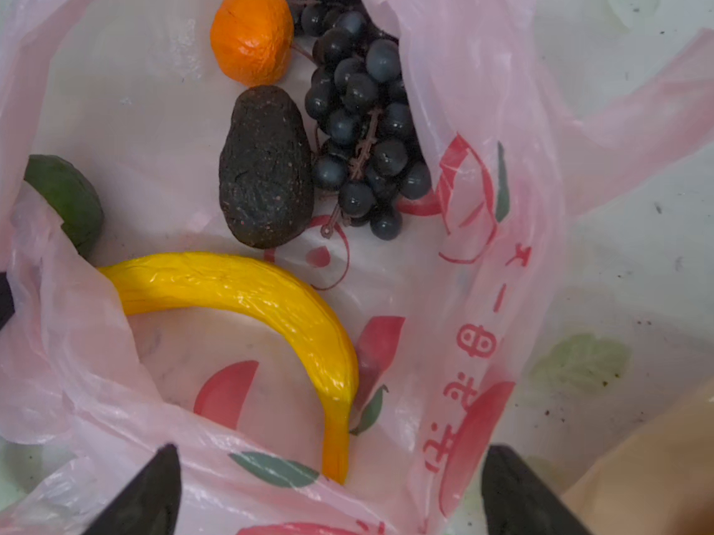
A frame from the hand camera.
### Relative to the avocado located at [267, 192], is the gripper on the left side?
(A) Yes (B) No
(B)

### The avocado located at [267, 192] is the target. Which way does the pebbled green citrus located at [51, 174] have to move in the image to reach it, right or left?
(A) right (B) left
(A)

### Is a 32 cm forward movement of the gripper going to overshoot the avocado located at [267, 192] with the fingertips?
(A) Yes (B) No
(A)

